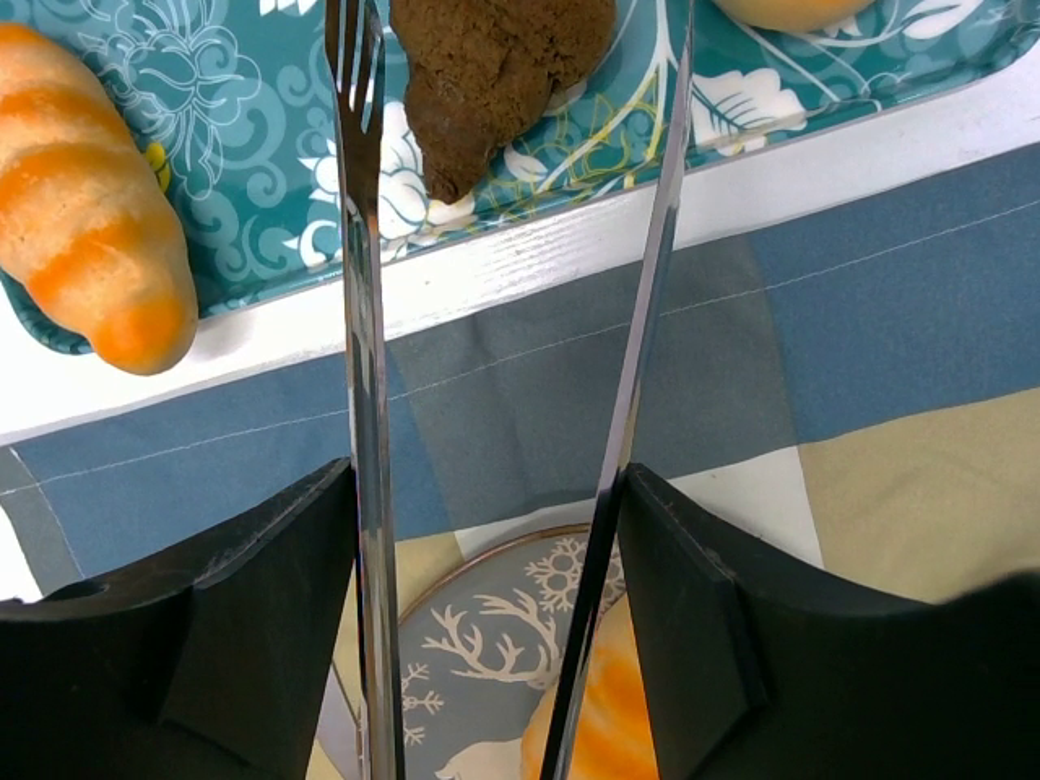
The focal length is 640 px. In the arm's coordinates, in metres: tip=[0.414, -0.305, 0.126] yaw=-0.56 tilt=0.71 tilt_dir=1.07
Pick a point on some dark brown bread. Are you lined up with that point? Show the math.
Dark brown bread: at (489, 73)
Going straight down, the gripper lands at: (514, 399)
Offset right in the picture ≈ -0.005 m
Offset up in the picture ≈ 0.104 m
Picture right, in the arm's axes = (cos(yaw), sin(yaw)) = (cos(-0.56), sin(-0.56)) = (0.847, -0.531)
Picture up, in the arm's axes = (-sin(yaw), cos(yaw)) = (0.531, 0.847)
Move = offset right · picture right + offset up · picture up = -0.005 · (0.847, -0.531) + 0.104 · (0.531, 0.847) = (0.051, 0.091) m
Target = tip + move = (0.414, -0.305) + (0.051, 0.091) = (0.465, -0.214) m
Distance to move = √(0.051² + 0.091²) = 0.104 m
Lined up (within 0.02 m)? 0.104 ≥ 0.02, so no
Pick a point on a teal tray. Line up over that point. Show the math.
Teal tray: at (246, 244)
Going straight down, the gripper lands at: (514, 399)
Offset right in the picture ≈ -0.104 m
Offset up in the picture ≈ 0.059 m
Picture right, in the arm's axes = (cos(yaw), sin(yaw)) = (cos(-0.56), sin(-0.56)) = (0.847, -0.531)
Picture up, in the arm's axes = (-sin(yaw), cos(yaw)) = (0.531, 0.847)
Move = offset right · picture right + offset up · picture up = -0.104 · (0.847, -0.531) + 0.059 · (0.531, 0.847) = (-0.057, 0.105) m
Target = tip + move = (0.414, -0.305) + (-0.057, 0.105) = (0.357, -0.200) m
Distance to move = √((-0.057)² + 0.105²) = 0.119 m
Lined up to begin with (within 0.02 m)? 0.119 ≥ 0.02, so no
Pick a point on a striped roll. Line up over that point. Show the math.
Striped roll: at (90, 195)
Going straight down, the gripper lands at: (514, 399)
Offset right in the picture ≈ -0.140 m
Offset up in the picture ≈ 0.073 m
Picture right, in the arm's axes = (cos(yaw), sin(yaw)) = (cos(-0.56), sin(-0.56)) = (0.847, -0.531)
Picture up, in the arm's axes = (-sin(yaw), cos(yaw)) = (0.531, 0.847)
Move = offset right · picture right + offset up · picture up = -0.140 · (0.847, -0.531) + 0.073 · (0.531, 0.847) = (-0.080, 0.136) m
Target = tip + move = (0.414, -0.305) + (-0.080, 0.136) = (0.334, -0.169) m
Distance to move = √((-0.080)² + 0.136²) = 0.158 m
Lined up to begin with (within 0.02 m)? 0.158 ≥ 0.02, so no
